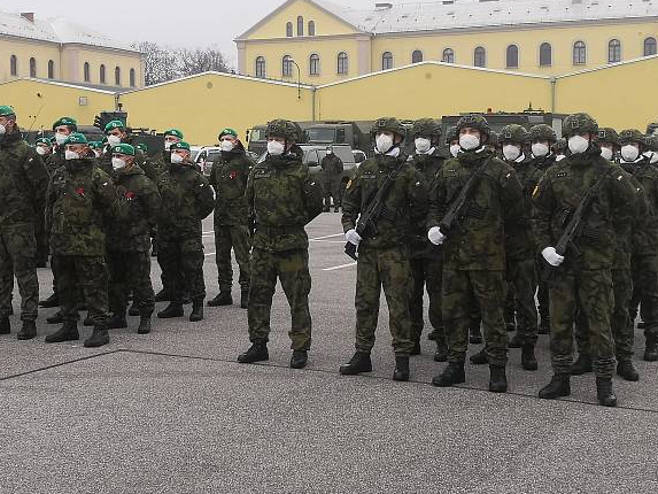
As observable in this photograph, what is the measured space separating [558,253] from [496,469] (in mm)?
2034

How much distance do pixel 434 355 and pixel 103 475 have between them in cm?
403

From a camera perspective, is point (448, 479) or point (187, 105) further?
point (187, 105)

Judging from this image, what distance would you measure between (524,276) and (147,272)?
372 centimetres

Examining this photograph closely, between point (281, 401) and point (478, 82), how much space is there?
4824 centimetres

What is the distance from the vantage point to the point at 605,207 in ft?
24.8

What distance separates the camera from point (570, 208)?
7.64 meters

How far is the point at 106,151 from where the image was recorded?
41.3ft

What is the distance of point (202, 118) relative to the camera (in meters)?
59.7

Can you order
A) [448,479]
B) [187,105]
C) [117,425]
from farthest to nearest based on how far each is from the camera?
[187,105]
[117,425]
[448,479]

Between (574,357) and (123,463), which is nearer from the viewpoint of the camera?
(123,463)

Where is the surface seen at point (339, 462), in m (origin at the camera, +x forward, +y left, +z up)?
(5.98, -0.06, -1.21)

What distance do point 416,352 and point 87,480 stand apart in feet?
13.7

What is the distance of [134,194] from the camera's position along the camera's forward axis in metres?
10.5

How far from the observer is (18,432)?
21.6 ft

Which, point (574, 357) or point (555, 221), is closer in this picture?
point (555, 221)

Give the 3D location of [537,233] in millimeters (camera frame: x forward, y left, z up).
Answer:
(8118, -1595, 101)

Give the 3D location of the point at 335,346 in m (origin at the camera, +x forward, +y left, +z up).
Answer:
(9.52, -0.06, -0.89)

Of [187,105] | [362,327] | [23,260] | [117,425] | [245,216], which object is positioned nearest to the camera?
[117,425]

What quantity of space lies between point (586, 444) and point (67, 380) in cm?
387

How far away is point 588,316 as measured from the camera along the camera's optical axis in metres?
7.59

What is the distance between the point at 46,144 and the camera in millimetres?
13405

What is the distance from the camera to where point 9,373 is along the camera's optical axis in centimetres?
824
